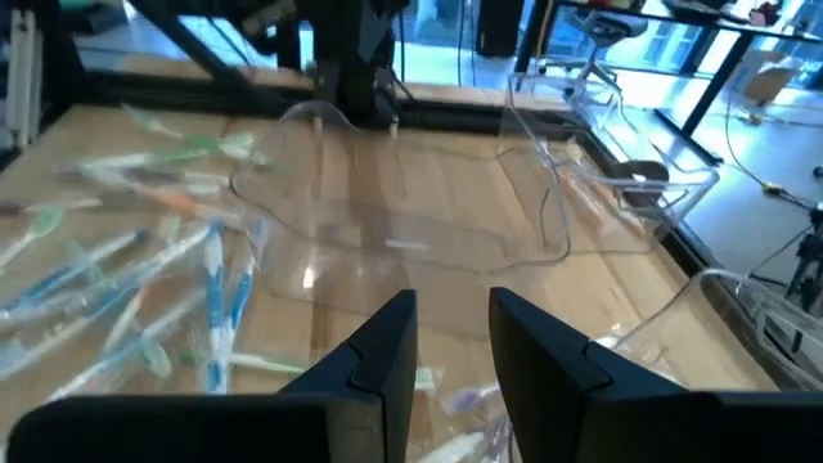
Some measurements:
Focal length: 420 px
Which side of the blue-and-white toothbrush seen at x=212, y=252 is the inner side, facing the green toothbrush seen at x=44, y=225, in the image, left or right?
left
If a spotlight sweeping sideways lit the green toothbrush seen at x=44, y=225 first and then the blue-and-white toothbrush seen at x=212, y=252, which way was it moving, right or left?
right
